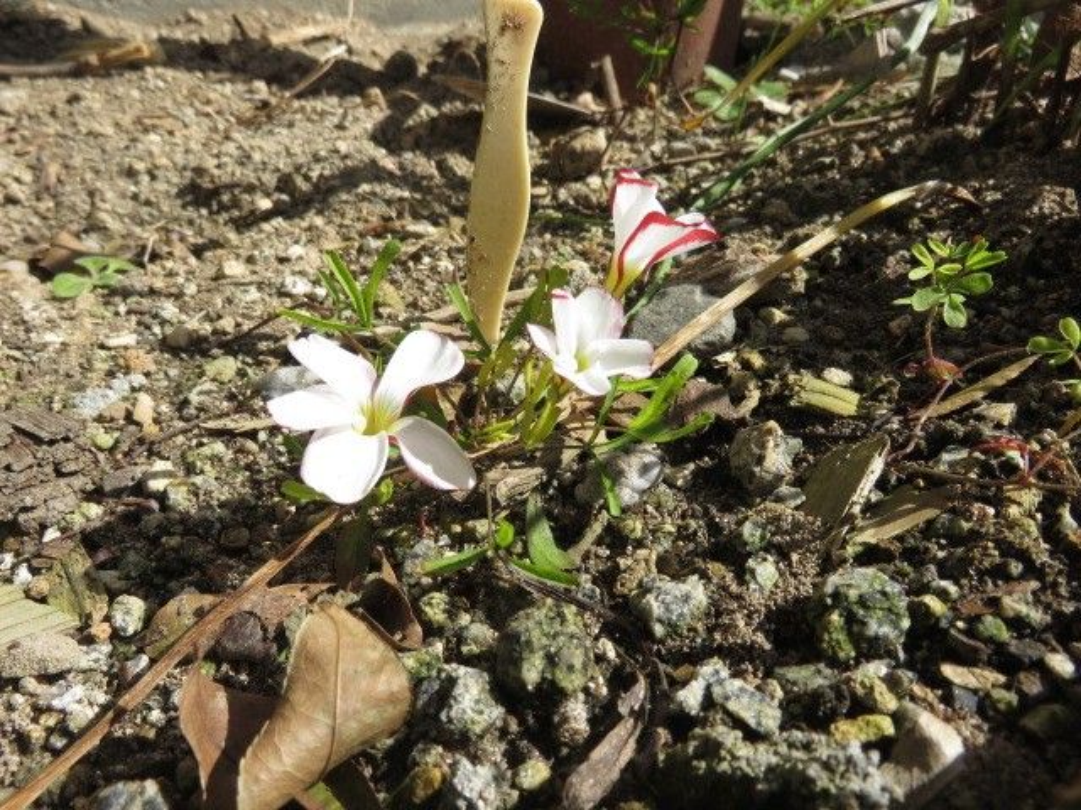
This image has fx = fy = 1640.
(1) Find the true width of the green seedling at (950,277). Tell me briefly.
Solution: 2 cm, roughly.
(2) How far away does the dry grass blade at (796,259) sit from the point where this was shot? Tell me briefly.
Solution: Depth: 32 cm.
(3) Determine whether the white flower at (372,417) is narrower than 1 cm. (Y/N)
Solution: N
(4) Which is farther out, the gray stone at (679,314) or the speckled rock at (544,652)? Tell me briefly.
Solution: The gray stone is further.
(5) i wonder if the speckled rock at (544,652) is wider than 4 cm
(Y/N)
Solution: N
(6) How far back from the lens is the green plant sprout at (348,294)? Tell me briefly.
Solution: That's 30 cm.
